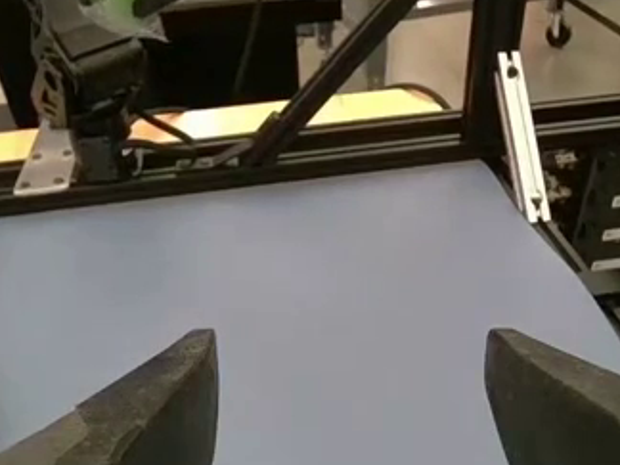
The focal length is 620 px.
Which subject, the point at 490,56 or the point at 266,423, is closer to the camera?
the point at 266,423

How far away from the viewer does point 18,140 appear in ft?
2.25

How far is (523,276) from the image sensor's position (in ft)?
1.54

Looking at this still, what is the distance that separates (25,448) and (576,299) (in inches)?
17.40

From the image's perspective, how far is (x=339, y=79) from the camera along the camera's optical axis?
1.813 feet

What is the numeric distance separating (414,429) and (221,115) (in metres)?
0.45

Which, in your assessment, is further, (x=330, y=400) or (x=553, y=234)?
(x=553, y=234)

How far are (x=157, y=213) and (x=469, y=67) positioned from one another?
0.31m

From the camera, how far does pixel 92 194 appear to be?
57.0 cm

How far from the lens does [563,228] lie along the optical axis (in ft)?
2.27

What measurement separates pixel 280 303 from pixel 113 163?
223mm

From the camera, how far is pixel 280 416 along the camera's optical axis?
374 millimetres

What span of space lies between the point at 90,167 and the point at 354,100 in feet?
1.04

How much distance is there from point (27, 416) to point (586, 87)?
2.78 meters

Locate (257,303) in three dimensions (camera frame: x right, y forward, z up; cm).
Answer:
(-3.9, 45.9, -5.3)

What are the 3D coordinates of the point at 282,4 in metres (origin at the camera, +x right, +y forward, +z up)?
(-0.040, 0.903, 0.326)

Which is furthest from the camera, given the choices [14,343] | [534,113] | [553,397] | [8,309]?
[534,113]

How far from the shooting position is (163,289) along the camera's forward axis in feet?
1.56

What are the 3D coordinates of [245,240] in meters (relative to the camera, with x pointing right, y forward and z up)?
(-0.054, 0.523, -0.007)

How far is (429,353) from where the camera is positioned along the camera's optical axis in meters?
0.41

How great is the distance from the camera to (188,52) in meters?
0.93

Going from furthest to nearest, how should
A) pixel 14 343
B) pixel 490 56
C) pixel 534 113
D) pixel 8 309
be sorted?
1. pixel 534 113
2. pixel 490 56
3. pixel 8 309
4. pixel 14 343

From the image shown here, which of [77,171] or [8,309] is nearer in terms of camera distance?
[8,309]
